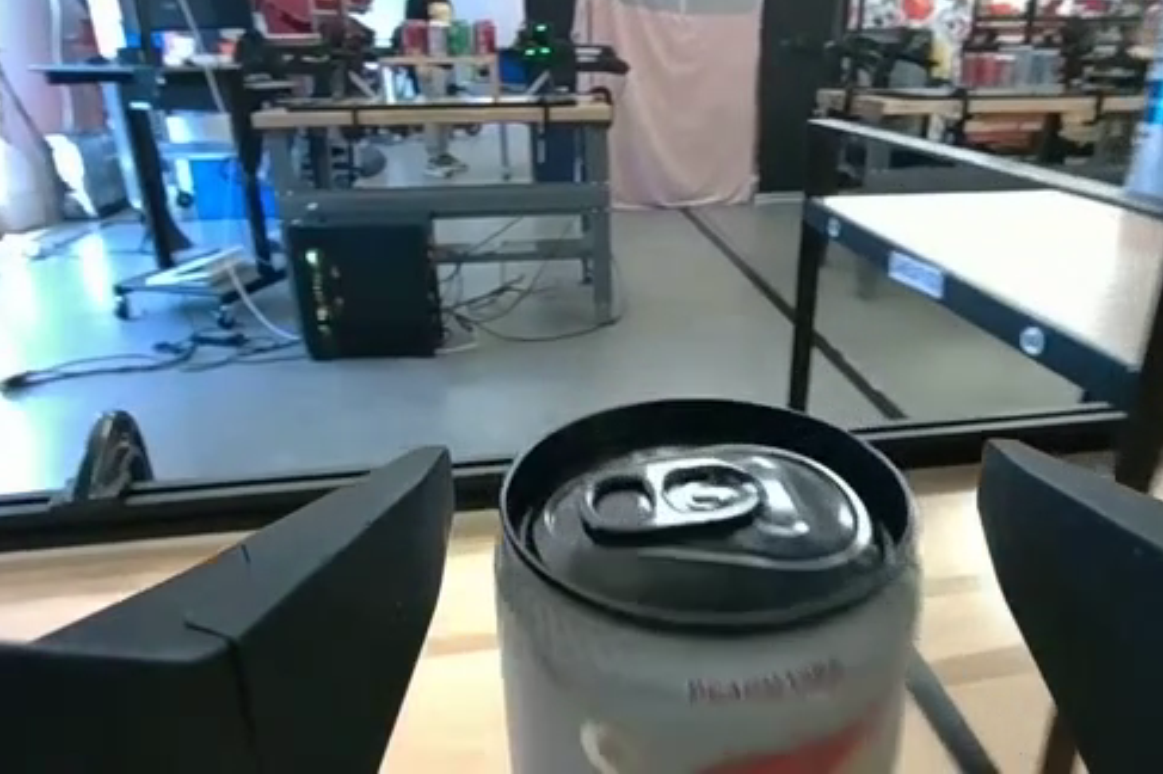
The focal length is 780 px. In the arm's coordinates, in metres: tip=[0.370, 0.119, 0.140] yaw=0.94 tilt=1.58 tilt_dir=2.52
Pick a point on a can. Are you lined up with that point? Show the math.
Can: pixel (708, 607)
Going straight down, the gripper lands at: (714, 487)
Offset right in the image ~ -0.003 m
Offset up in the image ~ -0.022 m
Image right, in the arm's axes = (cos(yaw), sin(yaw)) = (cos(0.94), sin(0.94)) = (0.590, 0.808)
Image up, in the arm's axes = (-sin(yaw), cos(yaw)) = (-0.808, 0.590)
Move = offset right * image right + offset up * image up = -0.003 * (0.590, 0.808) + (-0.022) * (-0.808, 0.590) = (0.016, -0.015) m
New position = tip + move = (0.370, 0.119) + (0.016, -0.015) = (0.386, 0.104) m
Distance to move = sqrt(0.016**2 + (-0.015)**2) = 0.022 m
Lined up (within 0.02 m)? 0.022 >= 0.02, so no
